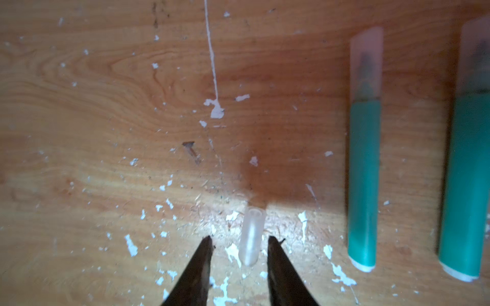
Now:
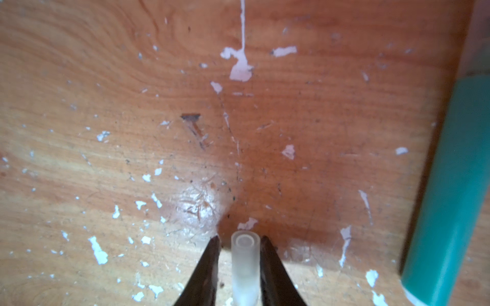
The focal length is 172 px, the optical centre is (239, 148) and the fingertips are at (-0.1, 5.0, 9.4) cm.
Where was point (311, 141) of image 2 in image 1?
[267, 153]
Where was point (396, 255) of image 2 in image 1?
[342, 232]
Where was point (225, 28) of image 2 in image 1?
[205, 87]
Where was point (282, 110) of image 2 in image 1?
[246, 134]
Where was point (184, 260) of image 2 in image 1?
[191, 248]
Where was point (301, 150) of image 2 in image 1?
[262, 159]
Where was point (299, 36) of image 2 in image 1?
[250, 87]
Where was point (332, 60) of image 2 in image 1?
[272, 100]
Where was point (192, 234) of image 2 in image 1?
[195, 227]
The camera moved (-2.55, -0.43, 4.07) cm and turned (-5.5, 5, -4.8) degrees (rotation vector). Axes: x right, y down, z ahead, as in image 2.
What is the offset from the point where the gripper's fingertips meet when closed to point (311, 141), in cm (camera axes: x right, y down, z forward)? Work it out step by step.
In image 1: (267, 153)
Lens distortion: small
Corrected for the turn = (267, 153) rotated by (5.5, -5, 4.8) degrees = (252, 138)
Disparity in x = 252 - 311 = -59 px
Pixels from centre = 252 - 239 = 13 px
Depth = (focal length * move right - pixels from centre * move ahead) / disparity = (172 * (-2.55) - 13 * 4.07) / (-59) = (-438.6 - 52.91) / (-59) = -491.51 / (-59) = 8.3 cm
Right of the camera = (x - centre x) * depth / focal length = (311 - 239) * 8.3 / 172 = 3.5 cm
Down from the camera = (y - centre y) * depth / focal length = (141 - 148) * 8.3 / 172 = -0.3 cm
From the fingertips = (right, down, depth) - fingertips = (3.5, -0.3, 8.3) - (-0.1, 5.0, 9.4) = (3.6, -5.3, -1.1) cm
Between the fingers? no
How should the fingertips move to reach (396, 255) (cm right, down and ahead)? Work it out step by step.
In image 1: (342, 232)
Lens distortion: small
Corrected for the turn = (342, 232) rotated by (5.5, -5, 4.8) degrees = (313, 216)
Disparity in x = 313 - 396 = -83 px
Pixels from centre = 313 - 239 = 74 px
Depth = (focal length * move right - pixels from centre * move ahead) / disparity = (172 * (-2.55) - 74 * 4.07) / (-83) = (-438.6 - 301.18) / (-83) = -739.78 / (-83) = 8.9 cm
Right of the camera ~ 8.2 cm
Down from the camera ~ 5.3 cm
From the fingertips = (right, down, depth) - fingertips = (8.2, 5.3, 8.9) - (-0.1, 5.0, 9.4) = (8.3, 0.3, -0.5) cm
Between the fingers? no
